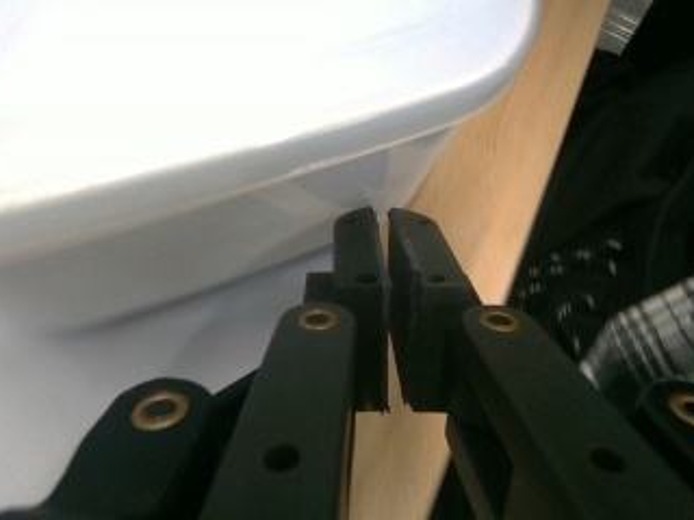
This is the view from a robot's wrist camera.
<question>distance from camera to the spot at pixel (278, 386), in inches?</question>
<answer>2.5 in, roughly.</answer>
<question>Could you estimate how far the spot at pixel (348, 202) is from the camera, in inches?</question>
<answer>4.6 in from the camera.</answer>
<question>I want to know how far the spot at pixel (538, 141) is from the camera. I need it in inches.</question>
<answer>Looks like 7.0 in.</answer>
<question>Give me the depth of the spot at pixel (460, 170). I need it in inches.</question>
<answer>6.5 in or so.</answer>
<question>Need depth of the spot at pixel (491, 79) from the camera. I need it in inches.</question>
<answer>That's 3.2 in.</answer>
